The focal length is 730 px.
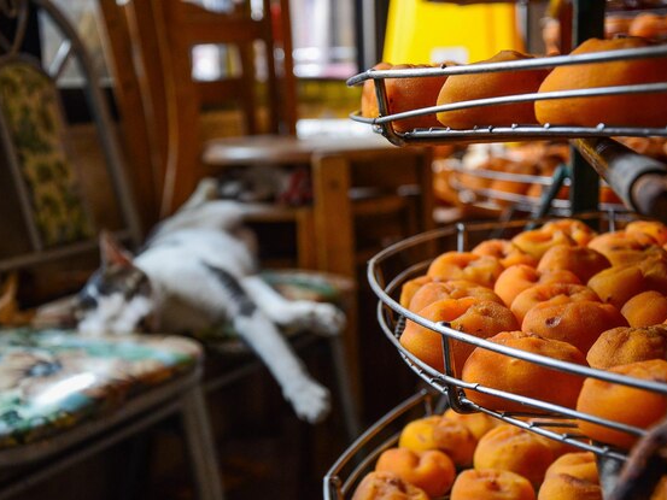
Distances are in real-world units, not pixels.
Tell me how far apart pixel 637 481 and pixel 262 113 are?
7.59 ft

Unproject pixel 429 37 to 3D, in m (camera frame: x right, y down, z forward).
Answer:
(0.37, -0.82, 2.80)

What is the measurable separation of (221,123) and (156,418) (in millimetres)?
1459

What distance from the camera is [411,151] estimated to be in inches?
78.8

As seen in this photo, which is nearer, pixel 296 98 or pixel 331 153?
pixel 331 153

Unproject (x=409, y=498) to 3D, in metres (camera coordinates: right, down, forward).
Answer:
(0.06, 0.20, 0.58)

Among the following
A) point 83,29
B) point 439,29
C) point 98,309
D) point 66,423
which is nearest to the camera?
point 66,423

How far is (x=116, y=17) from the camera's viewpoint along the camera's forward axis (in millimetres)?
1805

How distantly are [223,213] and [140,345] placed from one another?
2.33 ft

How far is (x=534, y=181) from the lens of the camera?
1.18 meters

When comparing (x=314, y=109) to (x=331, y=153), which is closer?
(x=331, y=153)

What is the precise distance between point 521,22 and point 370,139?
111 cm

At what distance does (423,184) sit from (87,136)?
90 centimetres

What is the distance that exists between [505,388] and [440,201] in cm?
183

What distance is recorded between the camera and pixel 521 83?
0.47 m

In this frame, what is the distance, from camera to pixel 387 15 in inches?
131

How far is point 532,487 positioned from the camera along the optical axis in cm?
59

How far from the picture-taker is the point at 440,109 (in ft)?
1.37

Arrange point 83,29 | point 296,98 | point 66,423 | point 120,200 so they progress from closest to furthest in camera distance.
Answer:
point 66,423, point 120,200, point 83,29, point 296,98

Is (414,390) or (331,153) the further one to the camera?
(414,390)

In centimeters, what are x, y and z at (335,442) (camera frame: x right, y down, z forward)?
(1, 49, 186)

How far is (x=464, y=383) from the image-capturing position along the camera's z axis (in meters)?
0.41

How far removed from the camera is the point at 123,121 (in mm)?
1878
